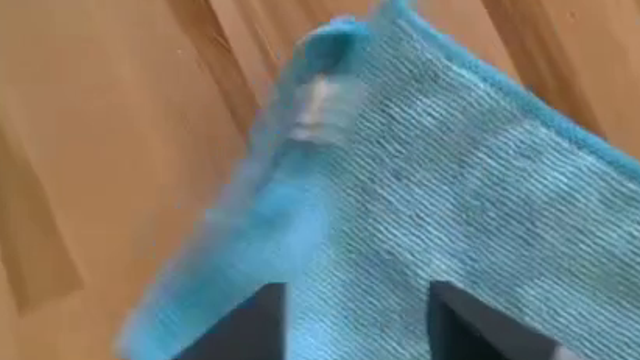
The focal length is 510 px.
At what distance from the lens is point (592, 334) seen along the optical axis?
162 millimetres

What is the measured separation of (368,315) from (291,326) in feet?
0.087

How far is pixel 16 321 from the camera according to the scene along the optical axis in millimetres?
187

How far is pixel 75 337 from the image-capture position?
0.184 metres

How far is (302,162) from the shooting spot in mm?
179

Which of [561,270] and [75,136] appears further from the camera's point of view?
[75,136]

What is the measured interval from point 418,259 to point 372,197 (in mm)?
26

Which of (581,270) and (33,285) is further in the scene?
(33,285)

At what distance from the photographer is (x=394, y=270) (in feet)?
0.561

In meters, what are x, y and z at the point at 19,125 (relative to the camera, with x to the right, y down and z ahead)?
(-0.114, -0.021, 0.193)

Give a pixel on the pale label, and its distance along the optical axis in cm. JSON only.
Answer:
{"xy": [309, 103], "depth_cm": 18.0}

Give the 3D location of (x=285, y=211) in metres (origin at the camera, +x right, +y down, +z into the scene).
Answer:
(-0.012, 0.011, 0.178)

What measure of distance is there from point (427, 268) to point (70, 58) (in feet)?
0.495

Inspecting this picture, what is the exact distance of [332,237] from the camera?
0.175 meters

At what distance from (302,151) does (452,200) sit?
0.174 feet

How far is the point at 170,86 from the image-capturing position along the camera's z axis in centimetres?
18.7

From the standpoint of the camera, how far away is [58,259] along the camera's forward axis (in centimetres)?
18.7

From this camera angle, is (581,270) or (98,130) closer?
(581,270)
